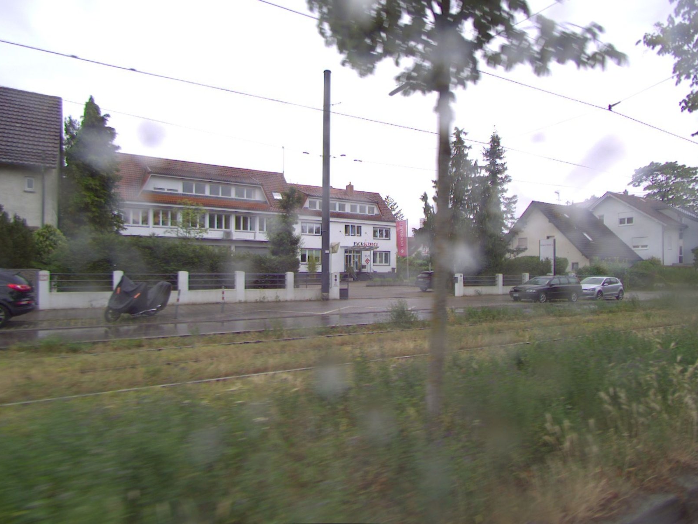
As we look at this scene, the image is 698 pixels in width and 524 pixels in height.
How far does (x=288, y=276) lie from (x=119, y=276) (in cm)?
740

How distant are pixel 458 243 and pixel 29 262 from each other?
2210cm

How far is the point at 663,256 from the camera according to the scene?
5115 cm

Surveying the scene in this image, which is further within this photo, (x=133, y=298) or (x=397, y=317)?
(x=133, y=298)

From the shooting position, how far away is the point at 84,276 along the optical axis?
16758 millimetres

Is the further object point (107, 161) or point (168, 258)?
point (107, 161)

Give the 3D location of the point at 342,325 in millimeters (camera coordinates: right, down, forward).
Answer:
(-191, 1655, 11568)

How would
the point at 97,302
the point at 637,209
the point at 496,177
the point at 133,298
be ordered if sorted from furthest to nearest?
1. the point at 637,209
2. the point at 496,177
3. the point at 97,302
4. the point at 133,298

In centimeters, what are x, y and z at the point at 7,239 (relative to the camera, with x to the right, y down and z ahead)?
(-1239, -79, 1525)

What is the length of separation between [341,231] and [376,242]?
17.1 feet

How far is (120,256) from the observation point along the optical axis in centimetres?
1752

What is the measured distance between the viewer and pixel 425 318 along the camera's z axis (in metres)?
13.0

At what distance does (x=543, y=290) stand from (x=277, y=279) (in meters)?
14.7

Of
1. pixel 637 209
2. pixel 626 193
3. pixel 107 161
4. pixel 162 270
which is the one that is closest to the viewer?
pixel 162 270

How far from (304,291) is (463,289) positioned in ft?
36.5

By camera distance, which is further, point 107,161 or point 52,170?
point 107,161

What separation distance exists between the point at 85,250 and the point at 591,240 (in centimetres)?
4574

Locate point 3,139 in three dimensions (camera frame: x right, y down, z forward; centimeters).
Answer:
(-1628, -554, 1984)

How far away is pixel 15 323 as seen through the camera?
40.7ft

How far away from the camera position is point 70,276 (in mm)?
16592

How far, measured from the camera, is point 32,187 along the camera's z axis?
64.3 ft

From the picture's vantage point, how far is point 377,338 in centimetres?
950

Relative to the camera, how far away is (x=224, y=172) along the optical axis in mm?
47915
